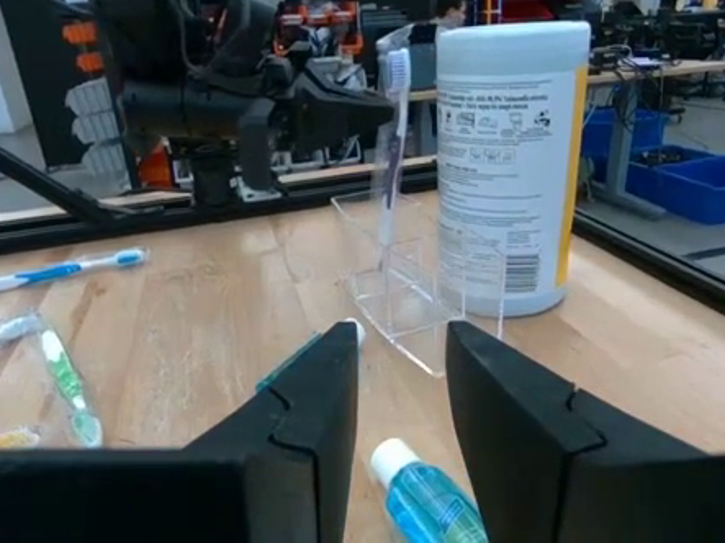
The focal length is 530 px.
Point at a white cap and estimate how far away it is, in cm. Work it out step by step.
Location: (391, 455)
Opposite edges: (374, 473), (407, 446)
Apparent size = √((407 − 374)² + (473 − 446)²) = 43 px
Real size ≈ 2.2 cm
Distance = focal length × real size ÷ apparent size = 530 × 2.2 ÷ 43 = 27.1 cm
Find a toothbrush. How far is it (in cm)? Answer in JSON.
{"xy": [126, 257], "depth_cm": 56.6}
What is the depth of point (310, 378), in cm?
7.7
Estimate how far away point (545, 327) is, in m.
0.401
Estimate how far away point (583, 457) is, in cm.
5.6
